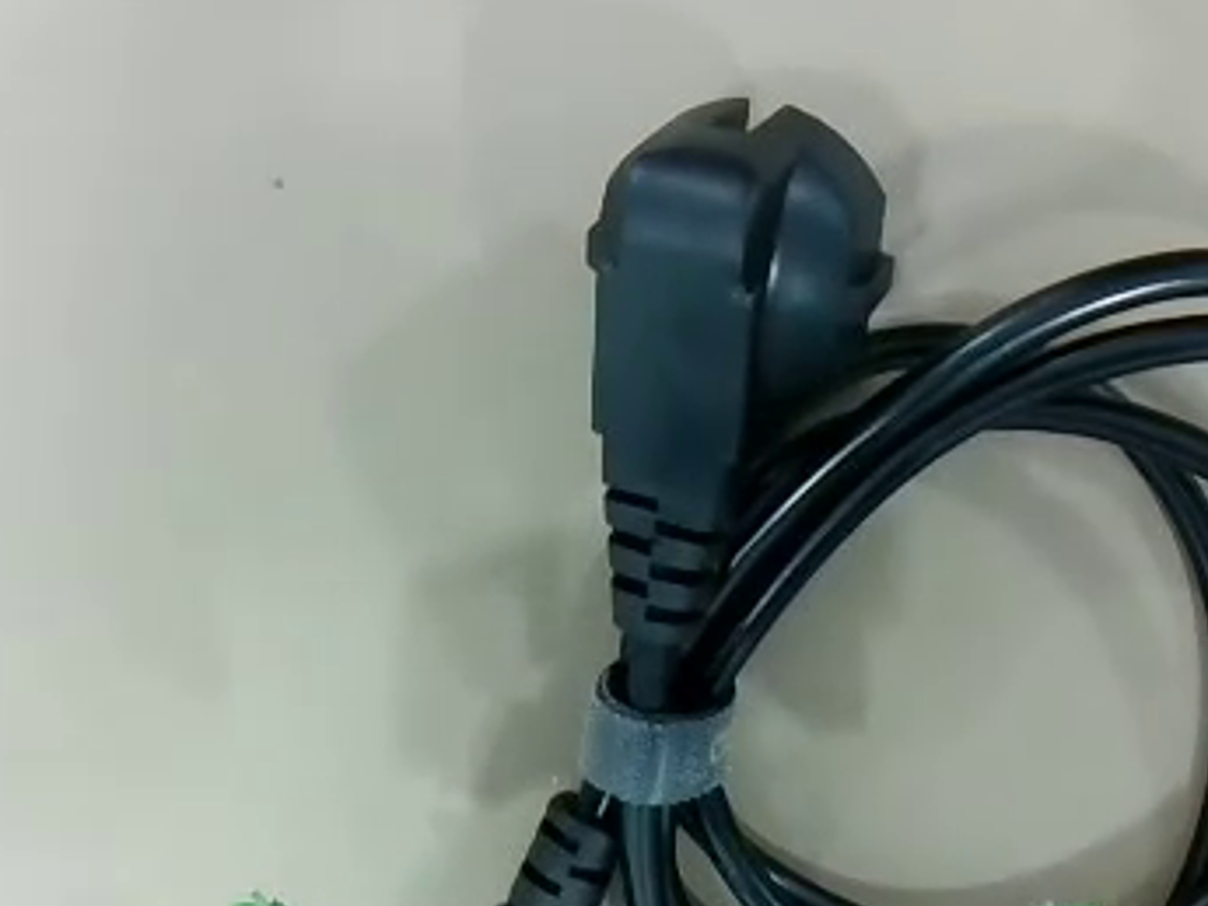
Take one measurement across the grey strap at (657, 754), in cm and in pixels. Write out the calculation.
True size ≈ 1.9 cm
Endpoints: (586, 742), (724, 766)
Apparent size = √((724 - 586)² + (766 - 742)²) = 140 px
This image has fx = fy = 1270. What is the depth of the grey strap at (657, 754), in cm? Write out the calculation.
Distance from the camera = focal length · true size / apparent size = 1270 · 1.9 / 140 = 17.2 cm
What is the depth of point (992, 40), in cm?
16.0
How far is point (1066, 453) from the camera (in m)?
0.173
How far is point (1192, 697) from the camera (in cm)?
18.0
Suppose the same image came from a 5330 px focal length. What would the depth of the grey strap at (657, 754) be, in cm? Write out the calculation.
Distance from the camera = focal length · true size / apparent size = 5330 · 1.9 / 140 = 72.3 cm
